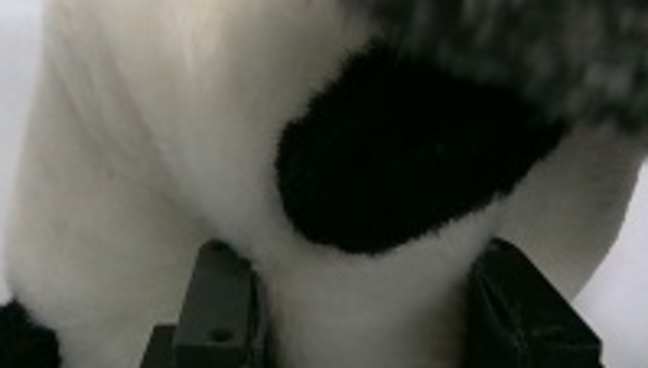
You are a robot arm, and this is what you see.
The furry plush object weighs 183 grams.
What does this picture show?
It shows a close-up of a white and black furry plush object between two dark gripper fingers.
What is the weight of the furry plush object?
183 grams
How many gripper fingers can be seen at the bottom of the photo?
Two fingers
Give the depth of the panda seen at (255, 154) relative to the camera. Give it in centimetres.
Roughly 9.9 cm.
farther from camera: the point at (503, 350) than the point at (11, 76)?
No.
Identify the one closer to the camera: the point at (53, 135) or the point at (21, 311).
The point at (53, 135).
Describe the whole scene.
A soft, white furry object with black patches fills most of the view, with a blurry dark grey fuzzy area at the top right. Two dark gripper fingers reach in from the bottom edge. The background at the sides is pale and plain.
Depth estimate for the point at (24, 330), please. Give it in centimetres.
Roughly 14.7 cm.
